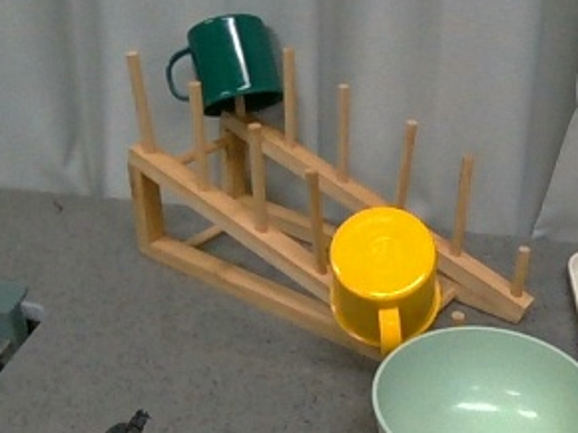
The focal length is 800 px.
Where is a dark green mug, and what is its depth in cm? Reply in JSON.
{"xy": [228, 46], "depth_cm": 66.3}
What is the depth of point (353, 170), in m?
0.742
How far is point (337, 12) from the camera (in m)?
0.675
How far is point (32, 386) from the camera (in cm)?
55.0
